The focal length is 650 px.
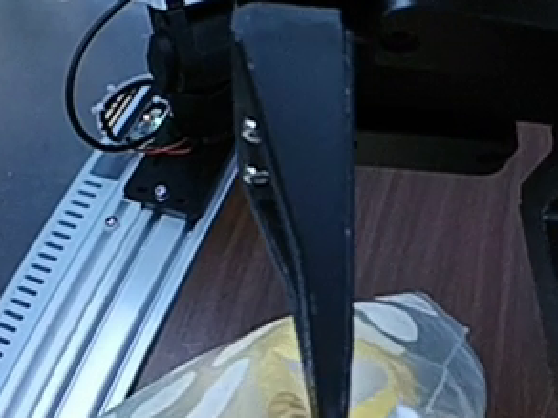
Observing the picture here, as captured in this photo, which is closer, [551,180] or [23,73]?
[551,180]

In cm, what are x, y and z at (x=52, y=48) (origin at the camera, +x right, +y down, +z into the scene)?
(-24.2, -17.2, 65.1)

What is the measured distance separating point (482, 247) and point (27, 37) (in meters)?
0.518

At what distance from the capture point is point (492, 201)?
53.5 centimetres

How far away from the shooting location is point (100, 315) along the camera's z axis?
0.463 metres

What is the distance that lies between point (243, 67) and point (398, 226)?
16.55 inches

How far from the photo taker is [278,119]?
111mm

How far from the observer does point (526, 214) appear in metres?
0.165

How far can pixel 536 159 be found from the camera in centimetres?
56.1

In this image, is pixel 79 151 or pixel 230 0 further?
pixel 79 151

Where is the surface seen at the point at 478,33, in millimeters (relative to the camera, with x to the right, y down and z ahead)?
(38, -34, 118)

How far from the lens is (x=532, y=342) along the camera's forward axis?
1.486 feet

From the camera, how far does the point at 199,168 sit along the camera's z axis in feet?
1.765

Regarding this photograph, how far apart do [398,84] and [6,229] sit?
17.42 inches

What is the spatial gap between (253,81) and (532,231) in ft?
0.292

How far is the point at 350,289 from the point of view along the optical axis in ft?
0.365

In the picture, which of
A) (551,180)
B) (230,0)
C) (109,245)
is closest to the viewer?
(551,180)

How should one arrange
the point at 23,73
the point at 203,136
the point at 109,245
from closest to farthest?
the point at 109,245, the point at 203,136, the point at 23,73

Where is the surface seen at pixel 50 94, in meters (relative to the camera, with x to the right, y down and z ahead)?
(-0.225, -0.114, 0.607)

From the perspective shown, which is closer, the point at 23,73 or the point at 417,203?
the point at 417,203

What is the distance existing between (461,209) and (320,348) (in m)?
0.444

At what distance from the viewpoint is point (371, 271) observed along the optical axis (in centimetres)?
49.1

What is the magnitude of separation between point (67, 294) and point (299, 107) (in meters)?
0.405
